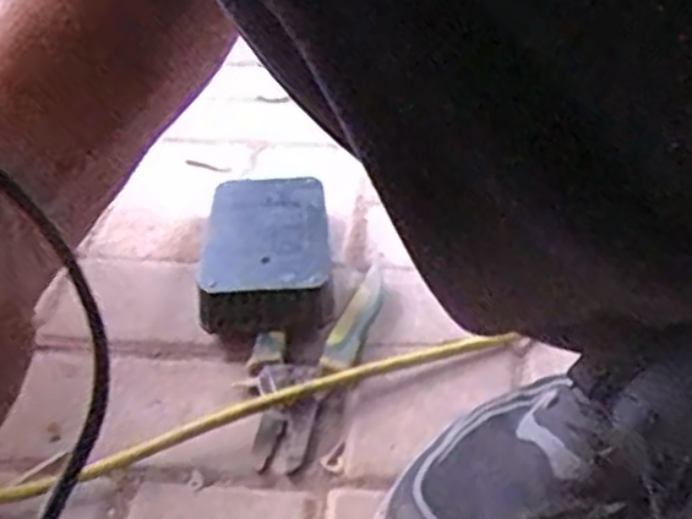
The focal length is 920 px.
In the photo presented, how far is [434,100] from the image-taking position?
290mm

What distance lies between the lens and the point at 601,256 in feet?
1.066

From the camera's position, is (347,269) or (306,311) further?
(347,269)

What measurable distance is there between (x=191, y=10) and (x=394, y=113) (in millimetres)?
80

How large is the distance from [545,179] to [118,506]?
0.886 ft

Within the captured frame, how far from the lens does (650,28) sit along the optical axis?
0.306 m

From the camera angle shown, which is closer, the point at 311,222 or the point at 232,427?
the point at 232,427

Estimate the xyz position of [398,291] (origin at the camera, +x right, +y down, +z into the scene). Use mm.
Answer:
(34, 21, 593)

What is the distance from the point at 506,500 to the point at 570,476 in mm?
28

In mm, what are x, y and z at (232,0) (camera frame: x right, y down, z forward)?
(-29, -65, 232)

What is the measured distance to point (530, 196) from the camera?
0.314 meters

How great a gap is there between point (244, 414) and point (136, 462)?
0.060m

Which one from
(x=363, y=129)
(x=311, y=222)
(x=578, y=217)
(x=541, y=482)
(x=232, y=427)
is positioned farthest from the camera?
(x=311, y=222)

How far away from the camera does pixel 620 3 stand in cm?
30.0

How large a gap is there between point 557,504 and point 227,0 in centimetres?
24.9

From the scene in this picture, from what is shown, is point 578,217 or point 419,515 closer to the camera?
point 578,217

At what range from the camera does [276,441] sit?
1.590 feet

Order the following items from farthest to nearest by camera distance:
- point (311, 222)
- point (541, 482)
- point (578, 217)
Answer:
point (311, 222), point (541, 482), point (578, 217)

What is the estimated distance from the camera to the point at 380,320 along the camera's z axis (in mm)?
567

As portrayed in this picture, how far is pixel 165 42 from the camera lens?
0.972 ft

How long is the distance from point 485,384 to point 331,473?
0.360 ft

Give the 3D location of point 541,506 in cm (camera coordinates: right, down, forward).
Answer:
(7.9, 10.0, 37.6)

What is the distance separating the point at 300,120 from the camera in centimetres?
80.4
